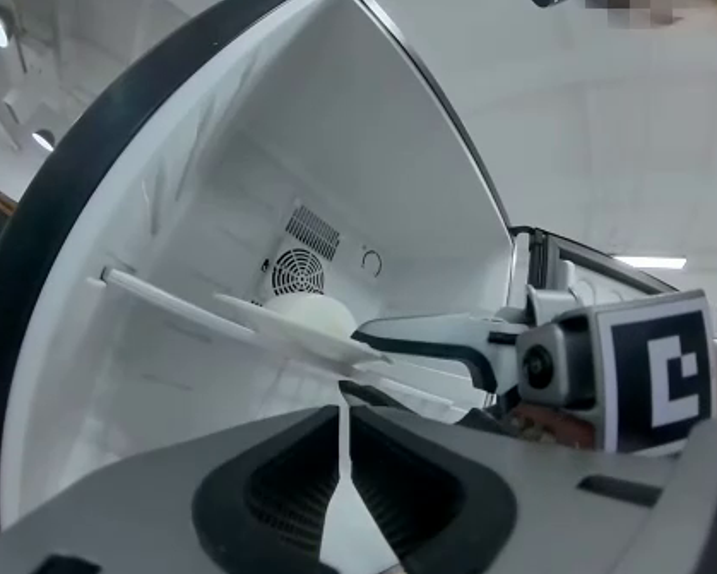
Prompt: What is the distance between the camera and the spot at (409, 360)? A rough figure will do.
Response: 37 cm

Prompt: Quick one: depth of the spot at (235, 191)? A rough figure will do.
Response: 27 cm

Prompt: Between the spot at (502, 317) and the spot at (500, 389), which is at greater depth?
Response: The spot at (502, 317)

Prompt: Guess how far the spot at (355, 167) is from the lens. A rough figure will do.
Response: 29 cm

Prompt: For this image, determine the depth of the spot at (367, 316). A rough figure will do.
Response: 43 cm

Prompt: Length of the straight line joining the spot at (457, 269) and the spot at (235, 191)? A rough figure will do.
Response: 32 cm

